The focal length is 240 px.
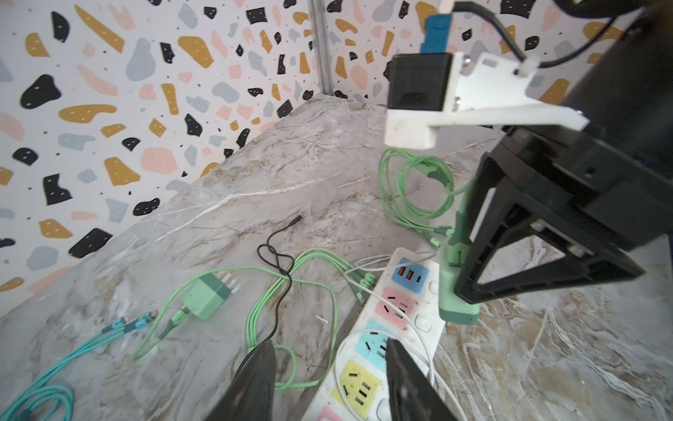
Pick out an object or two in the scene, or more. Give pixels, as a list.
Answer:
- thin black cable (279, 261)

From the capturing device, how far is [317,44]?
65.8 centimetres

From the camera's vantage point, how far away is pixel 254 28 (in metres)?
0.511

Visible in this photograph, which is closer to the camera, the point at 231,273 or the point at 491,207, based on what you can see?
the point at 491,207

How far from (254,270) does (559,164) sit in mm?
334

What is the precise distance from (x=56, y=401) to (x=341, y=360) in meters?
0.326

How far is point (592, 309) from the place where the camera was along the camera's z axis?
0.855 feet

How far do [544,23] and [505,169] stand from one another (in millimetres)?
504

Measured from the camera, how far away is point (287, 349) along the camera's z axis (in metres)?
0.268

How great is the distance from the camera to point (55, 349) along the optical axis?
302 millimetres

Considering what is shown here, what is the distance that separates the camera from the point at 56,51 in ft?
1.041

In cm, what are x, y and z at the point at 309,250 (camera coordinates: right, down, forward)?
(-3.3, 4.3, 34.0)

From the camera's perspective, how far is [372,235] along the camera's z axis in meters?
0.356

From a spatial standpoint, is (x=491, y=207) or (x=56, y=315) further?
(x=56, y=315)

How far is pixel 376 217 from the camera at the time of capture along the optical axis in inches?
14.82

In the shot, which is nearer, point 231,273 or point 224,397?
point 224,397

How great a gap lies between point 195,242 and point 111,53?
0.971 ft

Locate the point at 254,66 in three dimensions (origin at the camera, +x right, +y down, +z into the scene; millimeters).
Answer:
(-180, -328, 542)
